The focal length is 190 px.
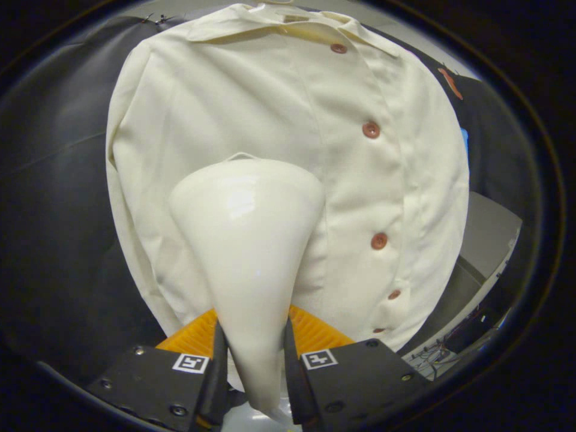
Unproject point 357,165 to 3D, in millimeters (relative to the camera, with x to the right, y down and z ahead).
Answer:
(53, -43, 135)

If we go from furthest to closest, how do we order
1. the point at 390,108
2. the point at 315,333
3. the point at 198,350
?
the point at 390,108
the point at 315,333
the point at 198,350

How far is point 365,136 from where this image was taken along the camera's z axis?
0.426ft

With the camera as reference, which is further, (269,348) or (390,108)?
(390,108)

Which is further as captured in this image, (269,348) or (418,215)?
(418,215)

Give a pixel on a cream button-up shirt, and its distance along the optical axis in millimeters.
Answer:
[359, 180], 137 millimeters

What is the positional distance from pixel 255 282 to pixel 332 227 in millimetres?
77

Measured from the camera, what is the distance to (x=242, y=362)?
0.086m

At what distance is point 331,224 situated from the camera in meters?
0.144

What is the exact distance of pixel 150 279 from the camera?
0.513ft

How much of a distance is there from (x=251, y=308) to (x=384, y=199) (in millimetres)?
134

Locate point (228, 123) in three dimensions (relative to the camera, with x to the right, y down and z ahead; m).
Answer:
(-0.040, -0.078, 0.120)

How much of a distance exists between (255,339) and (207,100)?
19.0 centimetres

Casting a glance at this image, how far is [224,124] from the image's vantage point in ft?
0.393

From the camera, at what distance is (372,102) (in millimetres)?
120

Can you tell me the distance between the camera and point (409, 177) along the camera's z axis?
0.474 ft

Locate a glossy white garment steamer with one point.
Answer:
(245,240)

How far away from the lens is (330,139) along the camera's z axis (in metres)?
0.126

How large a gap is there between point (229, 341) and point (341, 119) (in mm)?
190
